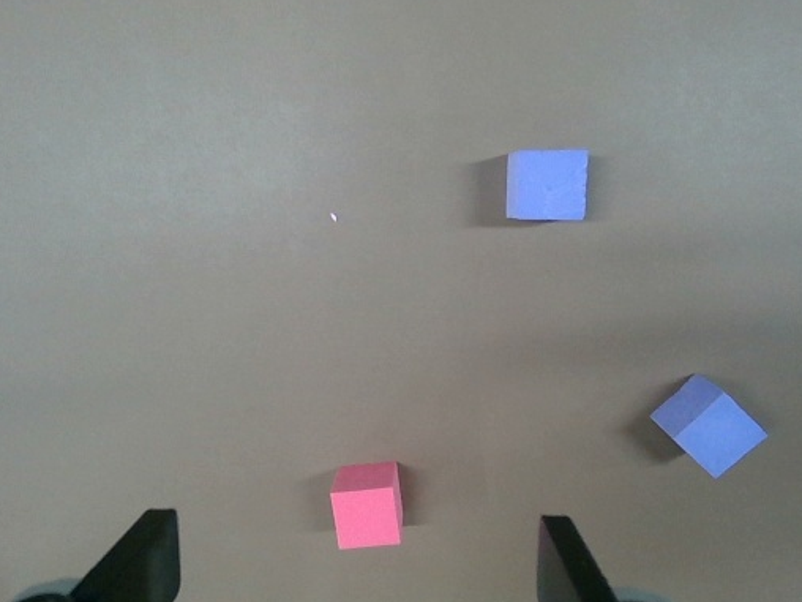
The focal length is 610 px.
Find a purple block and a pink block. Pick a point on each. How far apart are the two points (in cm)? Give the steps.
Purple block: at (703, 419), depth ~ 55.0 cm
Pink block: at (367, 489), depth ~ 57.5 cm
Difference across the image ~ 31.3 cm
Depth difference = 57.5 - 55.0 = 2.5 cm
Total distance = sqrt(difference across the image**2 + depth difference**2) = sqrt(31.3**2 + 2.5**2) = 31.4 cm
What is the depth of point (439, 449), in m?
0.63
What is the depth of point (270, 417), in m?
0.63
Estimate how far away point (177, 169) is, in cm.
58.1
